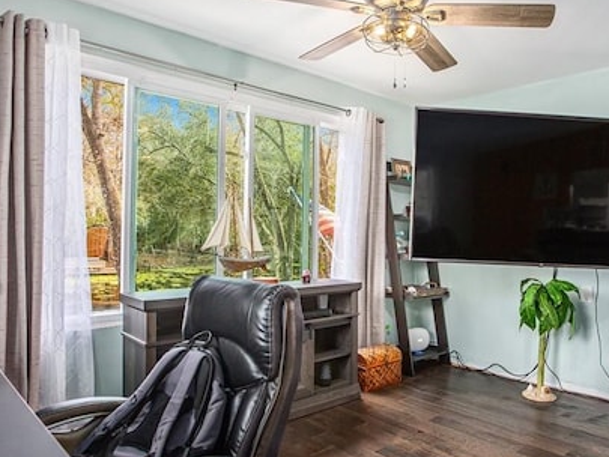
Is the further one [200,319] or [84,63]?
[84,63]

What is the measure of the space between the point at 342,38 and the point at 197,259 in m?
1.75

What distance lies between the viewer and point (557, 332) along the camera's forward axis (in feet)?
11.8

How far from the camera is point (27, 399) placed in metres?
2.42

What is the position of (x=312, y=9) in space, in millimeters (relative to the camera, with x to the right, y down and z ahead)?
(52, -1209, 2717)

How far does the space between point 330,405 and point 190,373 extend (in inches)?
79.6

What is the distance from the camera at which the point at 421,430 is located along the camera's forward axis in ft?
9.41

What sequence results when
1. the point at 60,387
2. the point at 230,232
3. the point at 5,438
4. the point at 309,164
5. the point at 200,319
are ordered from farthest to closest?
the point at 309,164
the point at 230,232
the point at 60,387
the point at 200,319
the point at 5,438

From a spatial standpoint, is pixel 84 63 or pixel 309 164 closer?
pixel 84 63

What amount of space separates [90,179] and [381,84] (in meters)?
2.35

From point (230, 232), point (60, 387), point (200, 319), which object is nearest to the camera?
point (200, 319)

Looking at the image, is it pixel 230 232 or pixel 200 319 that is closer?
pixel 200 319

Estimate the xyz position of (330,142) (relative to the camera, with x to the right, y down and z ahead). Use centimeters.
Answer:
(23, -72, 408)

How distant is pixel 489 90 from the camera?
13.4 feet

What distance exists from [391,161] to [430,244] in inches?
49.4

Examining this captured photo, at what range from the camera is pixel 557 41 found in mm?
2909

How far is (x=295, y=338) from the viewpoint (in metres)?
1.36

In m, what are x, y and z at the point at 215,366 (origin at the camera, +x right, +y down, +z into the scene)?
(-0.26, 0.42, 1.49)

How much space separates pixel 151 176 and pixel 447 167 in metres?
1.92

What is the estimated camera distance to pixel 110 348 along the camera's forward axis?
294 centimetres

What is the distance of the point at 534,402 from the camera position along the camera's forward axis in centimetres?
330

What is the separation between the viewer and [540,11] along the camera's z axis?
1870 millimetres

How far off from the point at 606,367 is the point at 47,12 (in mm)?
4164
